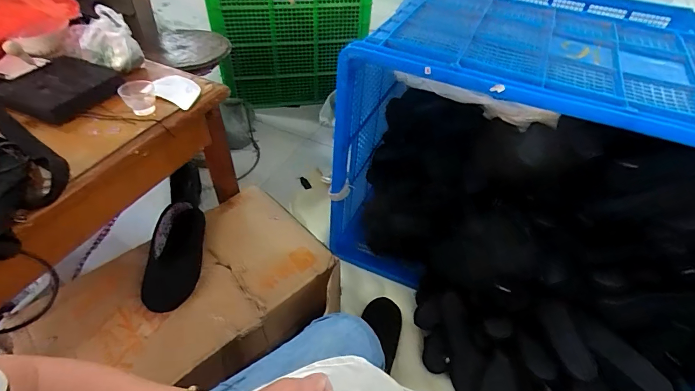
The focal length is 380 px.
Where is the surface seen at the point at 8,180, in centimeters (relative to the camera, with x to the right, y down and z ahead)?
(-47.2, -2.1, 52.7)

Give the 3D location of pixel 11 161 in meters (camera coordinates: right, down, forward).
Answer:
(-0.489, -0.049, 0.551)

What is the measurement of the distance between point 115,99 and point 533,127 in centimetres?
94.3

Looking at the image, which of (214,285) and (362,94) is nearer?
(214,285)

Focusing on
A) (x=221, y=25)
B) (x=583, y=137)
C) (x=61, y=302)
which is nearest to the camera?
(x=61, y=302)

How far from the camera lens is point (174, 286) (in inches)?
28.29

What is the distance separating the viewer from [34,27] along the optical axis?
0.736 m

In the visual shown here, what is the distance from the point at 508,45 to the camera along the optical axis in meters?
0.787

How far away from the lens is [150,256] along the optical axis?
774mm

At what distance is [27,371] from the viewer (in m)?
0.352

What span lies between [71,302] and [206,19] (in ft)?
7.264

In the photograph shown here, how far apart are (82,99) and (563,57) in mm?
928

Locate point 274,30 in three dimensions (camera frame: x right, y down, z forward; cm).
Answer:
(-27.7, -62.6, 143.5)

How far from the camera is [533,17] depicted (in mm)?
911

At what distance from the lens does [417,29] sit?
0.849m

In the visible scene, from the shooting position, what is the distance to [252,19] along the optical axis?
1381mm

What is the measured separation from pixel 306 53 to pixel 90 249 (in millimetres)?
1035

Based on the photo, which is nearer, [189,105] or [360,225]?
[189,105]

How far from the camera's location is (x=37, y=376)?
354 mm

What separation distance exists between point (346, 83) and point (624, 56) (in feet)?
1.940

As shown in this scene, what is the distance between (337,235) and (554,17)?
80.1cm

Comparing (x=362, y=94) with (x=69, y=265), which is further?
(x=69, y=265)

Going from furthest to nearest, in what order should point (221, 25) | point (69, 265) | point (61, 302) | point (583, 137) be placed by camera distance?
point (221, 25), point (69, 265), point (583, 137), point (61, 302)
